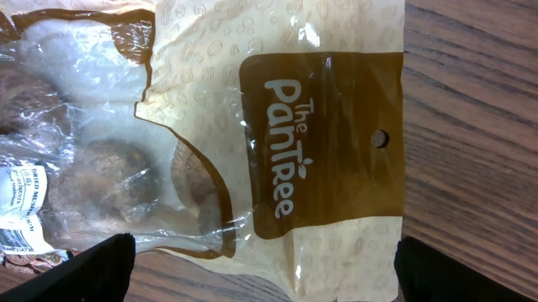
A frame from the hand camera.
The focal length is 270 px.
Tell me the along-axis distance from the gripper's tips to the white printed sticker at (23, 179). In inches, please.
1.5 inches
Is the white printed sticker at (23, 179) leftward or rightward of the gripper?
left
